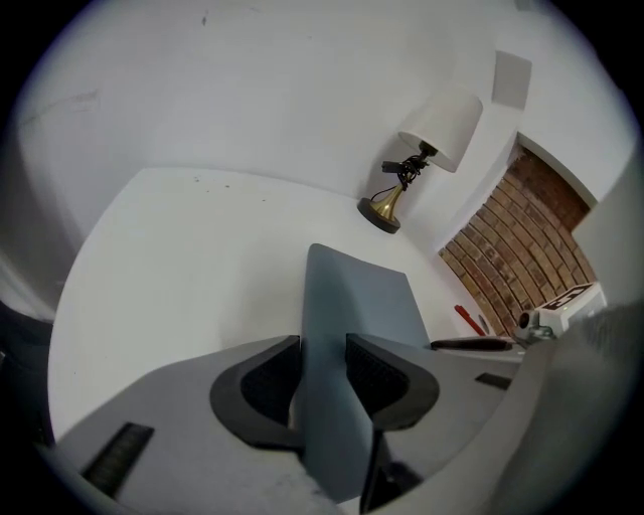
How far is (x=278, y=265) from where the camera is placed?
149 mm

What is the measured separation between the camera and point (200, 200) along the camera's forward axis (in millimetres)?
159

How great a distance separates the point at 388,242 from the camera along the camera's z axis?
1.060 ft

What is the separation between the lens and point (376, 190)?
46.2 centimetres

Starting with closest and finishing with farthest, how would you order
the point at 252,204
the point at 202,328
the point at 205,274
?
the point at 202,328 → the point at 205,274 → the point at 252,204

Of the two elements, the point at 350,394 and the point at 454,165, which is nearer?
the point at 350,394

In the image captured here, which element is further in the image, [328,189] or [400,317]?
[328,189]

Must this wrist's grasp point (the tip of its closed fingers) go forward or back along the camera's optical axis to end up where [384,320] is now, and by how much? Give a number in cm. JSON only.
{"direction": "forward", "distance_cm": 2.5}

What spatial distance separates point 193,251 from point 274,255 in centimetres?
7.9

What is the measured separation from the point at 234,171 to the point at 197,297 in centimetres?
27.0

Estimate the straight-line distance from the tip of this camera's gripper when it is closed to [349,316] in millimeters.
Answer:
20

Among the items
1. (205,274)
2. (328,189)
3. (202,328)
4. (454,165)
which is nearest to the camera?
(202,328)

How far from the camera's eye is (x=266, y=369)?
55mm

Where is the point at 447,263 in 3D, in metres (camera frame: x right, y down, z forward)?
(0.677, 0.027, 0.702)

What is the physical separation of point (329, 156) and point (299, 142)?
0.081 metres

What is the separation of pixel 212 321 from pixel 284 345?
0.186 feet

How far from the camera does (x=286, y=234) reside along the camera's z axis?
0.616ft

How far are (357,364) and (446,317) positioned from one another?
257mm

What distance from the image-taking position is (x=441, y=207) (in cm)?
55.7

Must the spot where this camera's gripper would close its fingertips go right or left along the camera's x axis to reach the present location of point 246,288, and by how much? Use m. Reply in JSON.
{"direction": "left", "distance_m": 0.073}

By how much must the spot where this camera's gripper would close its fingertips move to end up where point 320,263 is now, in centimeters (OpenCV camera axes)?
(-1.2, -4.8, 4.1)

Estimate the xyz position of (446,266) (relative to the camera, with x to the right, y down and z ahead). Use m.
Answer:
(0.443, 0.029, 0.464)

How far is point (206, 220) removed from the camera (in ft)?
0.472

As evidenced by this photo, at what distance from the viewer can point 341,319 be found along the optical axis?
0.396ft

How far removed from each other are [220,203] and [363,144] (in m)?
0.352

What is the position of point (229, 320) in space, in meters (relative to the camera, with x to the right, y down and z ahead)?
(-0.068, 0.045, 0.094)

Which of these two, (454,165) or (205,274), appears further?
(454,165)
